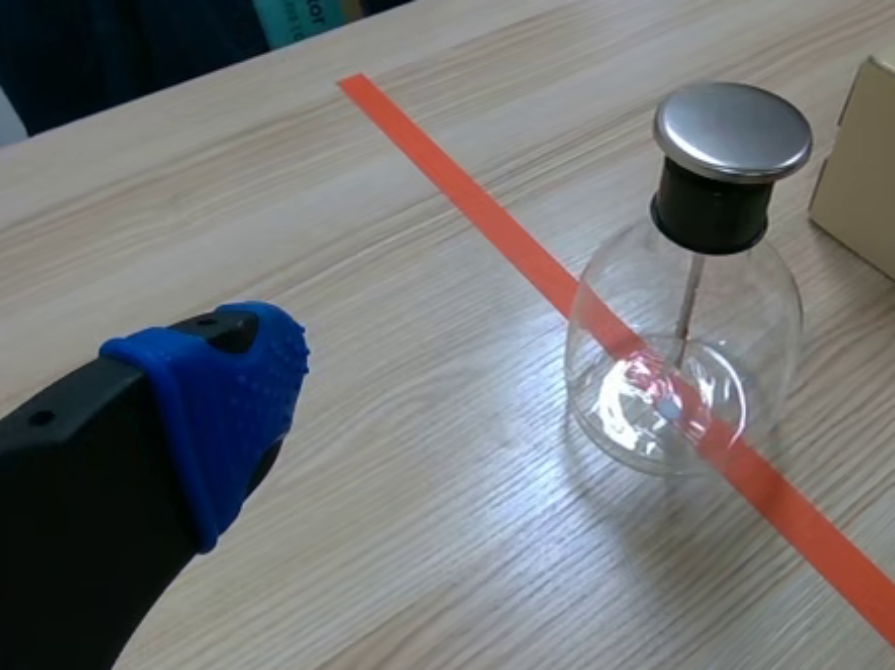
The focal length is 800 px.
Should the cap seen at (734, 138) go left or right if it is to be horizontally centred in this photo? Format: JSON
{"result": "left"}

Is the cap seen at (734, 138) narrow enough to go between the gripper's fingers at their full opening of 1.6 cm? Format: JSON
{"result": false}

